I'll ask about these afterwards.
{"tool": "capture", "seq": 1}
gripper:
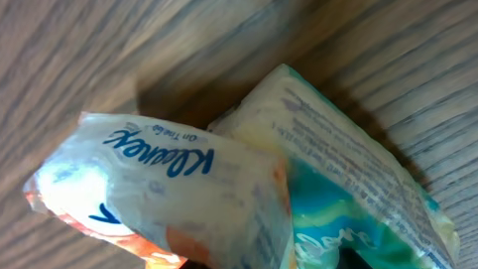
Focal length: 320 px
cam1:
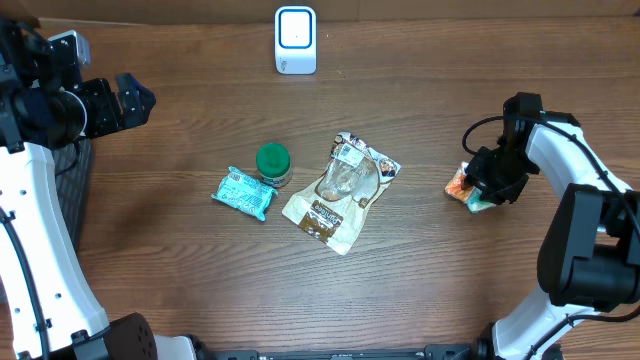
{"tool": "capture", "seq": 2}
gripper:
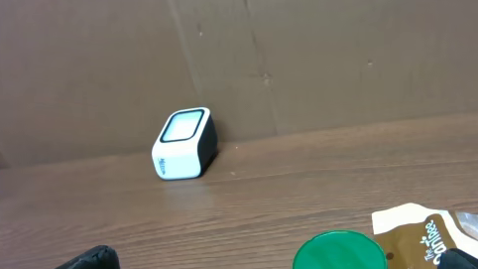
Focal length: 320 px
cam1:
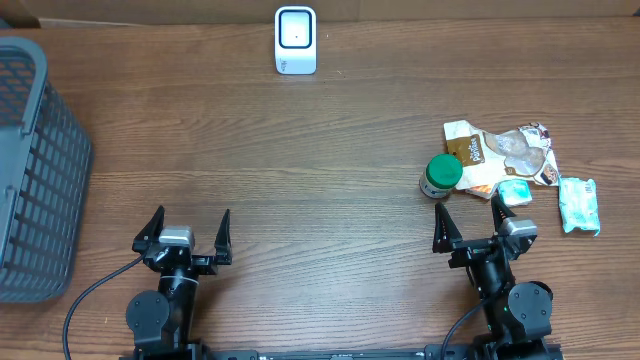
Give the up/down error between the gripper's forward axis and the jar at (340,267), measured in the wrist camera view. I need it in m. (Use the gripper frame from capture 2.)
down: 0.095

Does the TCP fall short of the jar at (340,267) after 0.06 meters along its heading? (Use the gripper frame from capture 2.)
yes

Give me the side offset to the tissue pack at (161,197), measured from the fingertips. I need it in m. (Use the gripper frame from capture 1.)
left: 0.029

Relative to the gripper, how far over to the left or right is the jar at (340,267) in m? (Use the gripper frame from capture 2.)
right: 0.037

